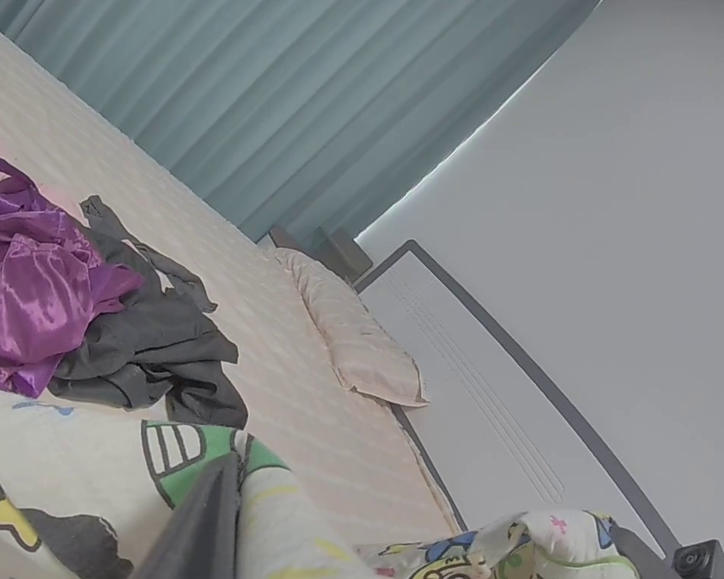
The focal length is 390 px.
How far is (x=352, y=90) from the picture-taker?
1549 mm

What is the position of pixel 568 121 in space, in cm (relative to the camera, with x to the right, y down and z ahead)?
(93.6, -69.3, 160.6)

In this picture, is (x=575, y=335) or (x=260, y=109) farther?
(x=260, y=109)

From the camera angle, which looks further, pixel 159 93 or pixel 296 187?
pixel 296 187

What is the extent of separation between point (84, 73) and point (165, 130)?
1.252 ft

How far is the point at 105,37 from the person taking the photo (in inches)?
39.44

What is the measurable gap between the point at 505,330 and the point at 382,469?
0.66 metres

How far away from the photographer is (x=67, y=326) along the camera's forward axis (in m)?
0.27

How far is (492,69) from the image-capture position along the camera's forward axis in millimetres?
1779

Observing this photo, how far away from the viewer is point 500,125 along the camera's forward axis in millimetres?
1835

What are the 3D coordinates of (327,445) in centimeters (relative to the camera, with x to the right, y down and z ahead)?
(-5.7, 30.1, 74.0)

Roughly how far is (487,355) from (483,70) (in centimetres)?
133.8

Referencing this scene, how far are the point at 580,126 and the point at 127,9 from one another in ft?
6.03

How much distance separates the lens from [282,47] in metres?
1.32

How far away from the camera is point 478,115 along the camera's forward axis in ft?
6.22

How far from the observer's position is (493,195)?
164.9 centimetres

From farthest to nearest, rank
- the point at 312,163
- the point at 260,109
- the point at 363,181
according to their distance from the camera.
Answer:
the point at 363,181
the point at 312,163
the point at 260,109

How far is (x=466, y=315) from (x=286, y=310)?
0.66 m

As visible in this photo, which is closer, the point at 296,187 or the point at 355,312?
the point at 355,312

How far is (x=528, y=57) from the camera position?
5.995ft

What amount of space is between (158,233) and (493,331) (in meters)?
1.07

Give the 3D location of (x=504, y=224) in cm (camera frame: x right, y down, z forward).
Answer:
(56.4, -24.3, 154.4)

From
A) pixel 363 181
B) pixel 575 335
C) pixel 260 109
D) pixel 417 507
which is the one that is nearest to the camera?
pixel 417 507
